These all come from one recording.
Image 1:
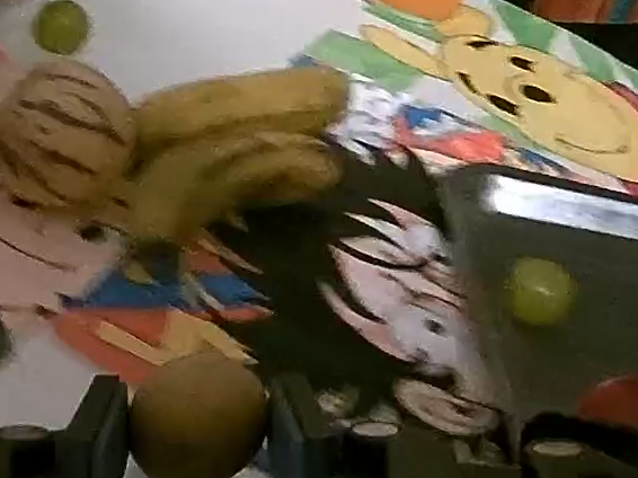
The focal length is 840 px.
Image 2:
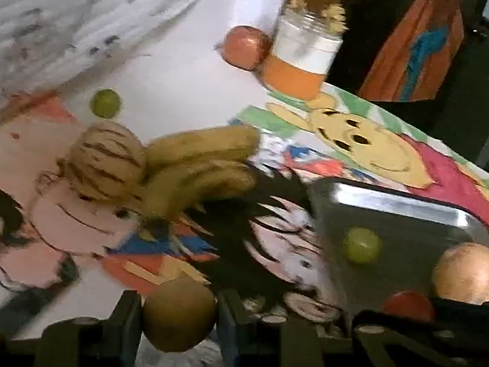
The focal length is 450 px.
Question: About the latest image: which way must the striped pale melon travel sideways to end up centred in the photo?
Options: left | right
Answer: right

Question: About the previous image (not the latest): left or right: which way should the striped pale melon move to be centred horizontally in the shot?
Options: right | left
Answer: right

